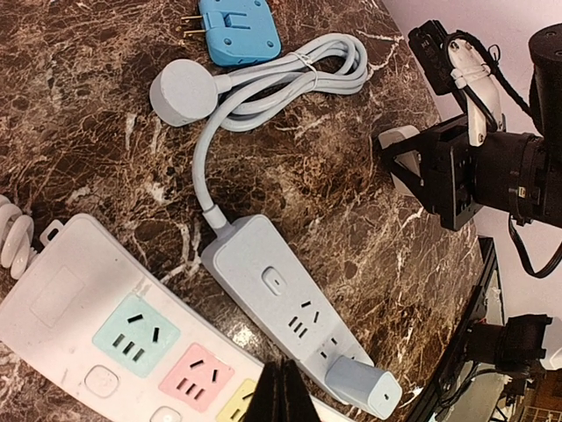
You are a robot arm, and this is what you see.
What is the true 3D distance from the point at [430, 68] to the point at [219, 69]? About 5.9 inches, straight-line.
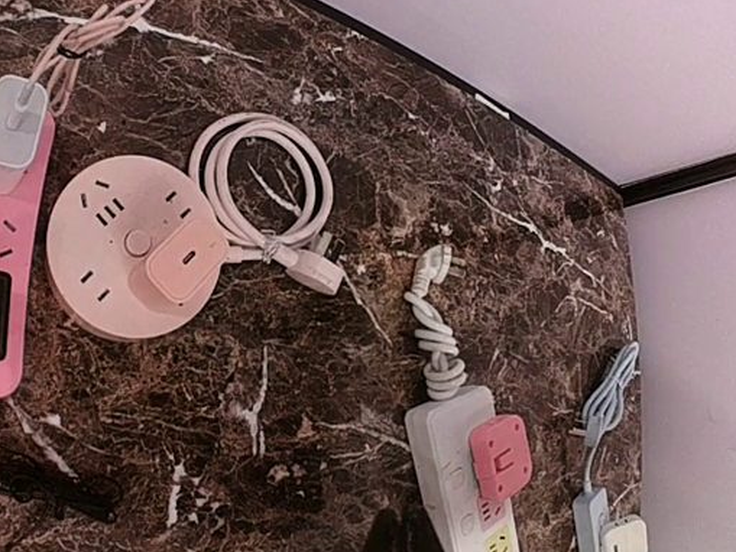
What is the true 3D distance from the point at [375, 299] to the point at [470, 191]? About 6.8 inches, straight-line.
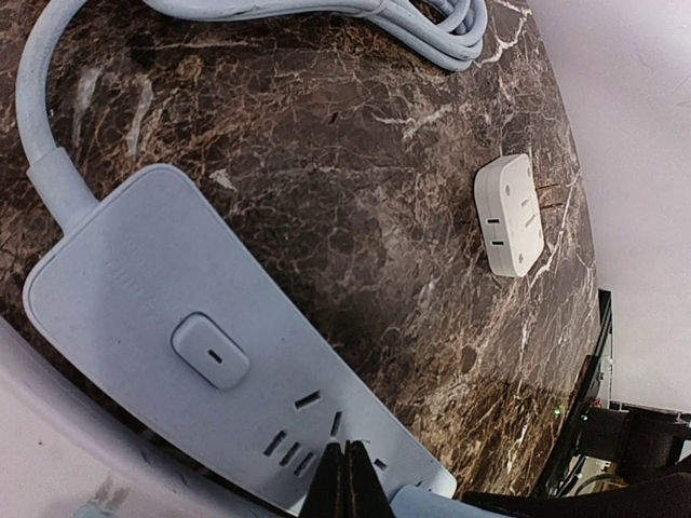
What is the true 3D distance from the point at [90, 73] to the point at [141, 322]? About 2.8 inches, straight-line.
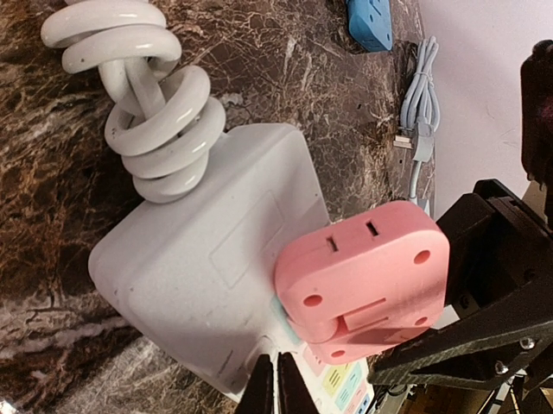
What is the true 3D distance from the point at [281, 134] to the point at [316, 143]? About 2.9 inches, straight-line.
